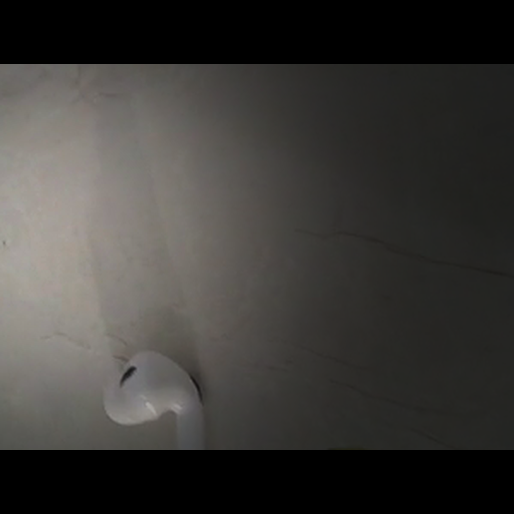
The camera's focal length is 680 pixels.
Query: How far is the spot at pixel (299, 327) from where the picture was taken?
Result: 154 mm
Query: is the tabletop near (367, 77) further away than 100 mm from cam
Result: yes
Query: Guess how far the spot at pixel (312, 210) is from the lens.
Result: 150 mm
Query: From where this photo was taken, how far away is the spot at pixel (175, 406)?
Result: 157 mm
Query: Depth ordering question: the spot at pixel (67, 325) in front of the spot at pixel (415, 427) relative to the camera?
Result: no
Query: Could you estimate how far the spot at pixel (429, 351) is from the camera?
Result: 146 mm
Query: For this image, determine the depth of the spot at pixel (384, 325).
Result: 148 mm
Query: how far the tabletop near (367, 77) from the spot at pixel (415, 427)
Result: 73 mm
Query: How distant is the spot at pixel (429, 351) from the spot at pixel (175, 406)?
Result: 57 mm
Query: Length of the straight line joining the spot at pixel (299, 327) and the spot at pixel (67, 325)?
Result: 62 mm
